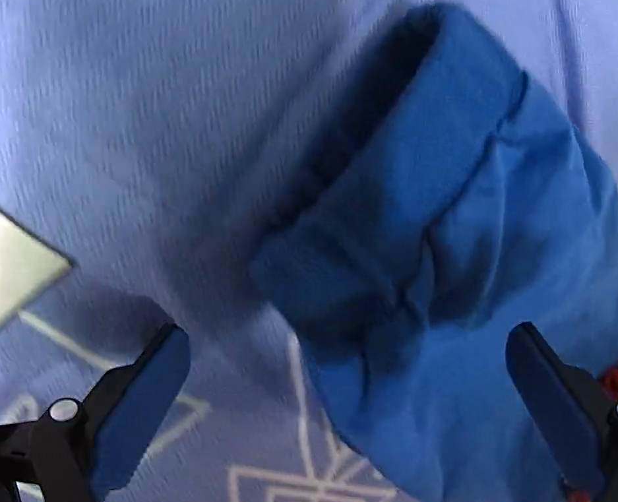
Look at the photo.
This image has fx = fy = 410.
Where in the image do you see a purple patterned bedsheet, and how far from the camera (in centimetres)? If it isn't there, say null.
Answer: [148, 58], 10 cm
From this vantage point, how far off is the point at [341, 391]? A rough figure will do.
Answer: 11 cm
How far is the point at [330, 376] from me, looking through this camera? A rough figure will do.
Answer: 11 cm
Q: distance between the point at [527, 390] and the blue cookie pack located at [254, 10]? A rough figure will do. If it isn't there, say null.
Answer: null
